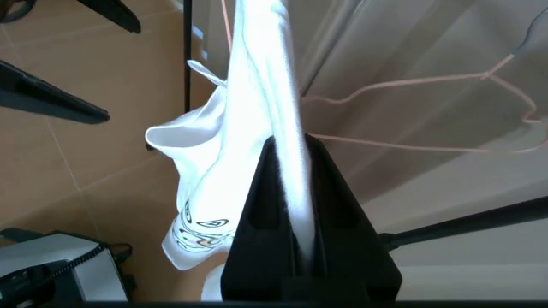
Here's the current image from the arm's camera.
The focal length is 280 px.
**Going by depth from the camera, is the point at (74,50) the nearer one relative to the point at (124,216)? (yes/no)**
no

**Say how much deeper the point at (113,204) sits than the point at (449,63).**
Around 21.6 inches deeper.

**Checking: how far is the point at (497,89) from my camera right now?**
Its depth is about 18.9 inches.

**How far is the point at (99,69) located from the point at (124,216)?**
I get 27.1 inches.

**Given 90 inches, is the point at (99,69) nearer the camera than that? (yes/no)**
yes

**Estimate the distance from the camera to the point at (116,83).**
49.3 inches or so.

**Kindly provide the distance between the point at (449,63) and the point at (74,50).**
About 57.9 inches apart.

